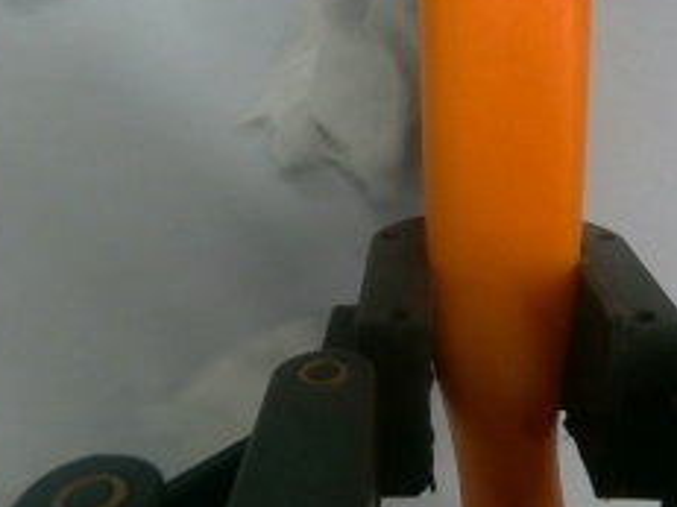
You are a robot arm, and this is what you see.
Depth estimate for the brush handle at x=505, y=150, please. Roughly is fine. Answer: 8cm
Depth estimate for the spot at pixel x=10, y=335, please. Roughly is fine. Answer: 16cm
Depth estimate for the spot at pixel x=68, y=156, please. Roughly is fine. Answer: 15cm
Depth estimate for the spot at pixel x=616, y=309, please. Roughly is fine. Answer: 7cm
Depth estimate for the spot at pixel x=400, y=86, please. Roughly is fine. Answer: 15cm
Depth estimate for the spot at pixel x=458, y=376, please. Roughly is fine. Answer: 9cm
